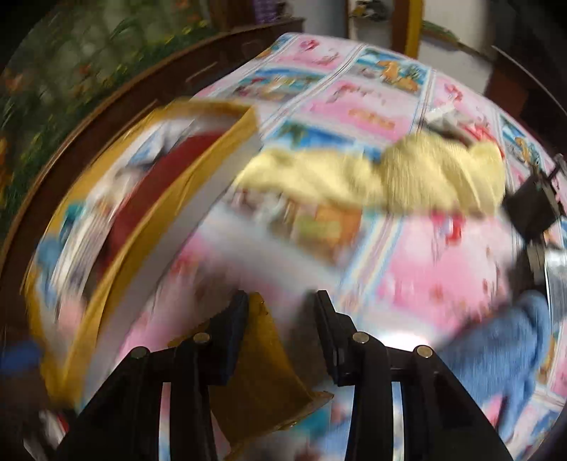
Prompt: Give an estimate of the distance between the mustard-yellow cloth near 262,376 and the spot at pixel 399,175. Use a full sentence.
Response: Measured point to point, the mustard-yellow cloth near 262,376 and the spot at pixel 399,175 are 0.140 m apart.

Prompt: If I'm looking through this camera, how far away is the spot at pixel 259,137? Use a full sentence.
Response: From the lens, the spot at pixel 259,137 is about 0.171 m away.

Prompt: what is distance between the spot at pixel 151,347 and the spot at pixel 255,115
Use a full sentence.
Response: The segment joining the spot at pixel 151,347 and the spot at pixel 255,115 has a length of 0.191 m.

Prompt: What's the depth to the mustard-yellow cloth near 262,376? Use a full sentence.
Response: The depth of the mustard-yellow cloth near 262,376 is 0.101 m.

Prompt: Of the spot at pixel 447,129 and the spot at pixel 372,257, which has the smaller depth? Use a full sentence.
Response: Of the spot at pixel 447,129 and the spot at pixel 372,257, the camera is closer to the spot at pixel 372,257.

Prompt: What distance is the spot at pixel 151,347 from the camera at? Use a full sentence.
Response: The camera sees the spot at pixel 151,347 at a depth of 0.120 m.

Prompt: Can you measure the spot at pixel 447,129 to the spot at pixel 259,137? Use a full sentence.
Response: The spot at pixel 447,129 and the spot at pixel 259,137 are 0.202 m apart.

